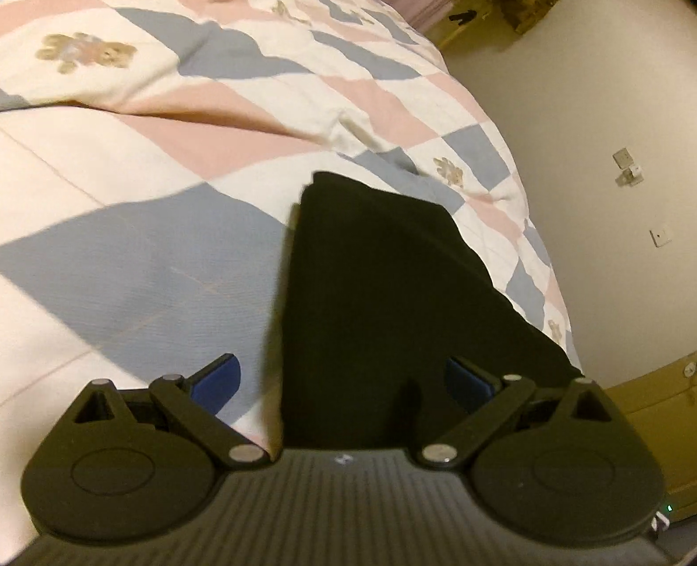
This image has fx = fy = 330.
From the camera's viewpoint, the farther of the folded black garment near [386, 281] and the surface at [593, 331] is the surface at [593, 331].
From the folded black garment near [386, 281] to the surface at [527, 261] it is 48.2 cm.
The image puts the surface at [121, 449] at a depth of 5.2 cm.
